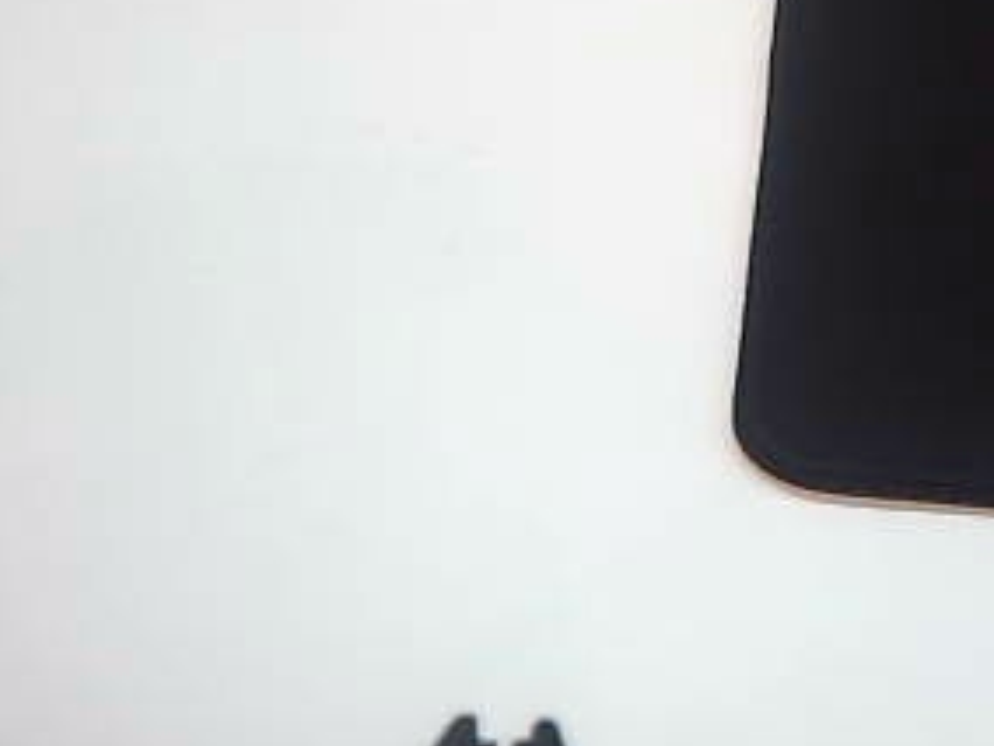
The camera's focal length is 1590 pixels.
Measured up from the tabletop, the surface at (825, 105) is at 0 millimetres.
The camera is 200 millimetres above the tabletop.
